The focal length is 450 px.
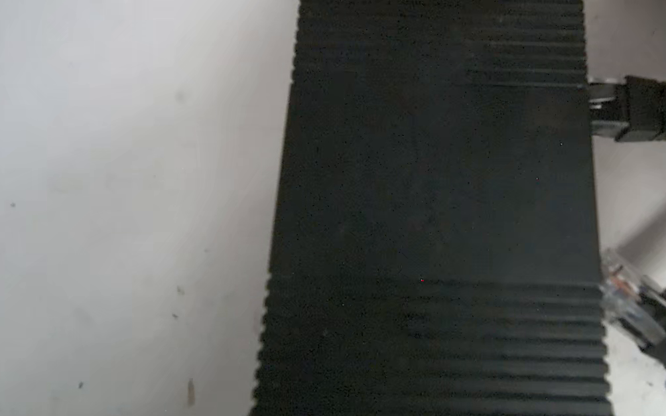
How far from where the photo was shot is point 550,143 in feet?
0.274

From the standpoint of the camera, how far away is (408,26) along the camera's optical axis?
0.303 ft

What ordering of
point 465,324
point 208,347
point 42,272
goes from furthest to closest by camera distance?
point 42,272 → point 208,347 → point 465,324

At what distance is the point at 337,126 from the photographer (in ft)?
0.306

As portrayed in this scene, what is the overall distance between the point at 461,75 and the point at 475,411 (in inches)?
2.37

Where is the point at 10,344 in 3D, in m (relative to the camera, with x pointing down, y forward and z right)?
(0.043, 0.188, -0.109)

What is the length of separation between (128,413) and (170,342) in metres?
0.024

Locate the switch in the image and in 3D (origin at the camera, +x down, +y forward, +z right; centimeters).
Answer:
[433,235], at (0.5, 8.6, 2.0)

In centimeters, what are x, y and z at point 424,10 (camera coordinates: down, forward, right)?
(-4.0, 9.2, 2.0)

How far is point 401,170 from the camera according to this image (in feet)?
0.293

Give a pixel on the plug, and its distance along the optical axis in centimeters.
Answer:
(630, 306), 9.5 centimeters

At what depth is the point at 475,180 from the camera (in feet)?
0.281

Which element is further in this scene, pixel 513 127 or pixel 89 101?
pixel 89 101

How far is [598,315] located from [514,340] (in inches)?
0.65

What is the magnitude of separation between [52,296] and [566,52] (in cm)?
18.9

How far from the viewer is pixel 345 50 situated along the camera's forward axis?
0.310 ft

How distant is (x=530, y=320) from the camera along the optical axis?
0.261ft

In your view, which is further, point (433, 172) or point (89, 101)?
point (89, 101)

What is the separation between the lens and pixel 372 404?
0.083m
